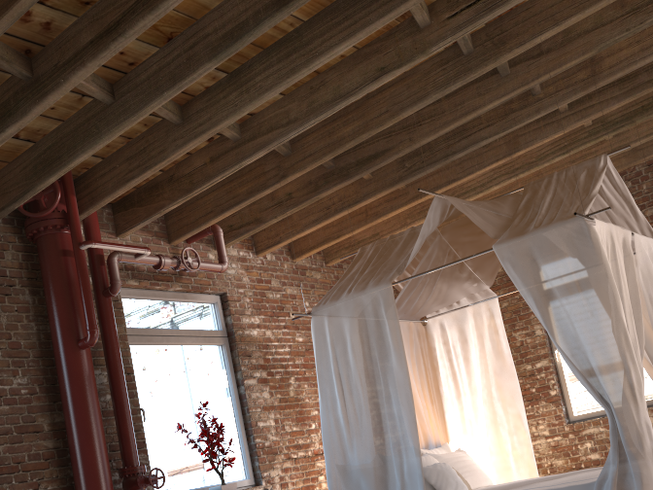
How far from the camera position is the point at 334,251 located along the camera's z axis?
937 centimetres

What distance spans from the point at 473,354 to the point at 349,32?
3636mm

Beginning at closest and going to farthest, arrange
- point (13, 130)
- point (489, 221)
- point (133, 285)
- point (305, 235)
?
point (13, 130)
point (489, 221)
point (133, 285)
point (305, 235)

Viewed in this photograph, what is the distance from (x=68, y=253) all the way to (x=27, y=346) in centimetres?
73

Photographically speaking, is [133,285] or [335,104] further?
[133,285]

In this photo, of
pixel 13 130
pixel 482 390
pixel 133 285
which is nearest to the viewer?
pixel 13 130

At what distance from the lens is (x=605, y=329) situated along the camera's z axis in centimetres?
531

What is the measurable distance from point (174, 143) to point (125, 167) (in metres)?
0.50

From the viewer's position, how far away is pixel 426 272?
6.06m

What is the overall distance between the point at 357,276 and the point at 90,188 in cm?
212

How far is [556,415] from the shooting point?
29.5 ft

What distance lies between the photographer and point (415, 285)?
7.40 m

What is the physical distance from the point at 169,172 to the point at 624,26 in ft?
11.1

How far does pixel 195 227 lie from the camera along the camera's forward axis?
24.1 feet

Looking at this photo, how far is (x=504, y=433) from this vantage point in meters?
7.49

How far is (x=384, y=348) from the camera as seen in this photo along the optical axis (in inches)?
244

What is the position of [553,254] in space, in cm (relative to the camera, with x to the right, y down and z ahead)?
(144, 7, 553)

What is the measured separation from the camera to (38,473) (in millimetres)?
5703

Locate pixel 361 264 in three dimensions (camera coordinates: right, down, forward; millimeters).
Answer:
(285, 166, 7019)

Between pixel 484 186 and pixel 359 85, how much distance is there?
2.98 meters

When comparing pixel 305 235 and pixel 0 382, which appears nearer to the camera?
pixel 0 382

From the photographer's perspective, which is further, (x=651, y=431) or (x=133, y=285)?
(x=133, y=285)

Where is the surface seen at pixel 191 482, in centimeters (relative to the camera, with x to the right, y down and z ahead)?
(-112, 197, 692)
